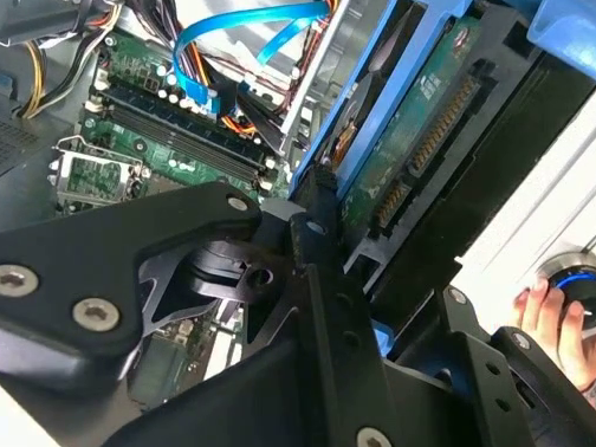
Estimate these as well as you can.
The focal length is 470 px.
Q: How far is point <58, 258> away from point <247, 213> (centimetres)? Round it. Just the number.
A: 5
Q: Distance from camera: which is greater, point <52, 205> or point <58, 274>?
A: point <52, 205>
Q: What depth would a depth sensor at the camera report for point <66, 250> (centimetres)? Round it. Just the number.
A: 8
